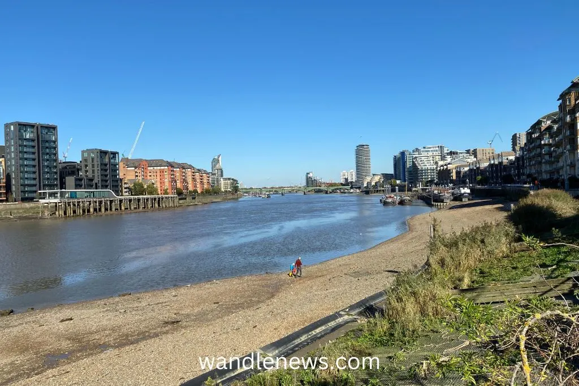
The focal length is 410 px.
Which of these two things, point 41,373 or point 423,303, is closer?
point 423,303

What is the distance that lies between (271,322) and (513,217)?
892 inches

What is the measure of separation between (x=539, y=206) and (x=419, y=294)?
2184 centimetres

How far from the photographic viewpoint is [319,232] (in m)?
54.6

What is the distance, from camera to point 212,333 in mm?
14000

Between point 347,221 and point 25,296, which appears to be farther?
point 347,221

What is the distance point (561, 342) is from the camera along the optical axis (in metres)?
3.87

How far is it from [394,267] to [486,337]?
2008 cm

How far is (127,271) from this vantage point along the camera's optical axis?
31.3 metres

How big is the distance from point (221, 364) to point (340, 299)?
24.7ft

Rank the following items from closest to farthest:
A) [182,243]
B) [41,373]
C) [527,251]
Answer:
[41,373] < [527,251] < [182,243]

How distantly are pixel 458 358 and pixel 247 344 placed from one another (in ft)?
29.5

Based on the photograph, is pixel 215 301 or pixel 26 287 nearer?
pixel 215 301

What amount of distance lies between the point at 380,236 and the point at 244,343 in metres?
37.5

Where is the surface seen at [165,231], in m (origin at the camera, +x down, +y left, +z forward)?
(5.98, 19.36, 64.06)

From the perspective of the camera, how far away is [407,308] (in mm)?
9703

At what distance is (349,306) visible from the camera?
12.9 m

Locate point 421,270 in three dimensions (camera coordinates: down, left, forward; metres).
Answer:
(3.08, -5.26, 16.30)

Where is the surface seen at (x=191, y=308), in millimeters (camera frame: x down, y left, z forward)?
(5320, 4488, 18812)

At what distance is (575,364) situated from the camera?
5.55 m

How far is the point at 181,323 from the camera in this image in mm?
16656

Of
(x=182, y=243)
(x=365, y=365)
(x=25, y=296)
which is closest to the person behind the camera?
(x=365, y=365)

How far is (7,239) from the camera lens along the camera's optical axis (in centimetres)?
5931
